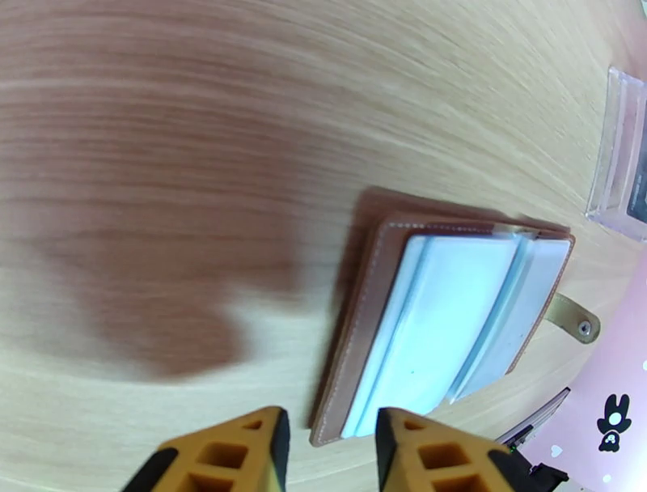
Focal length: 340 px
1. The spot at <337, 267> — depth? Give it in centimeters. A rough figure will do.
10 cm.
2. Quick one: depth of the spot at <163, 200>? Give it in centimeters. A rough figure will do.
7 cm.
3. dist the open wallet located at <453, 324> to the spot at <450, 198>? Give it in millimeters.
51 mm.
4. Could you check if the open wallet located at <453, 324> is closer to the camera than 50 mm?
No.
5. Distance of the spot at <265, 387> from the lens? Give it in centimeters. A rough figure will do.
11 cm.
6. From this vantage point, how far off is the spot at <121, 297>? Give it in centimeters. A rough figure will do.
7 cm.
